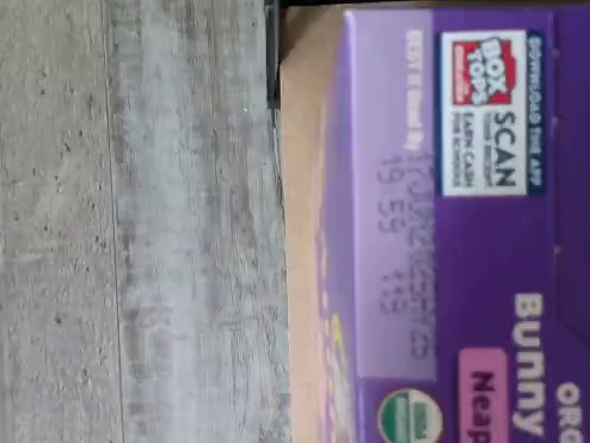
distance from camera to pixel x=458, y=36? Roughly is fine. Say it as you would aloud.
eleven centimetres
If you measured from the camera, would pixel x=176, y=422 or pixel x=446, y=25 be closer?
pixel x=446, y=25
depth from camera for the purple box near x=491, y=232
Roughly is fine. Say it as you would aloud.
eleven centimetres
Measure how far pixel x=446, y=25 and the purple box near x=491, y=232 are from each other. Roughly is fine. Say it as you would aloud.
three centimetres
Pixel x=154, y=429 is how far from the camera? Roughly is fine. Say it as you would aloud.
thirty-eight centimetres
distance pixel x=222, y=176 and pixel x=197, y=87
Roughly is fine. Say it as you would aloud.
five centimetres
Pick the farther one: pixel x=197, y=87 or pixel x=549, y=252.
pixel x=197, y=87
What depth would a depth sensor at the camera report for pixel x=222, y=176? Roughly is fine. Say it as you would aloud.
thirty-eight centimetres
